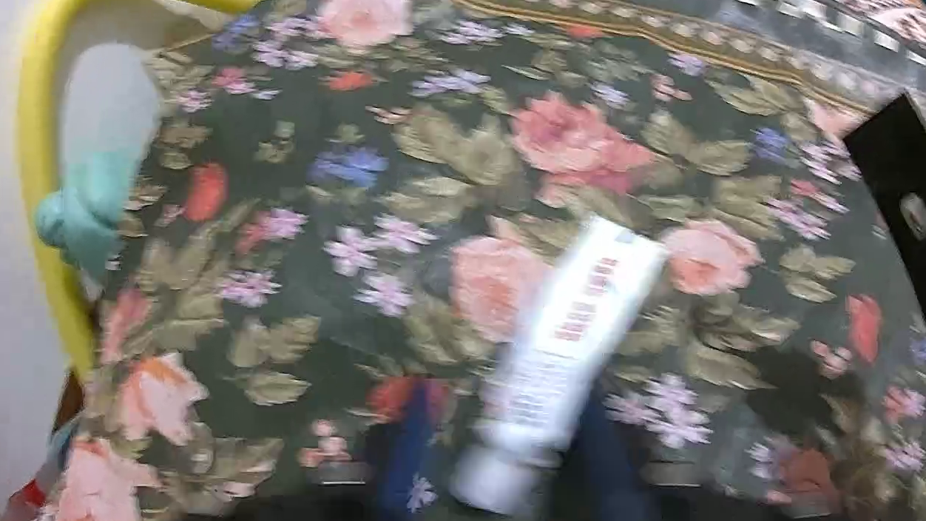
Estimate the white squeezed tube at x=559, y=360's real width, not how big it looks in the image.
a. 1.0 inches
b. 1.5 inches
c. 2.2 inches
a. 1.0 inches
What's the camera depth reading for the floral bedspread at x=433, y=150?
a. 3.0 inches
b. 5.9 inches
b. 5.9 inches
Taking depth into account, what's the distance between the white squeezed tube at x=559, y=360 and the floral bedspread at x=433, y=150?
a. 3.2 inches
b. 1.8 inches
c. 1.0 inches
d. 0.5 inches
a. 3.2 inches
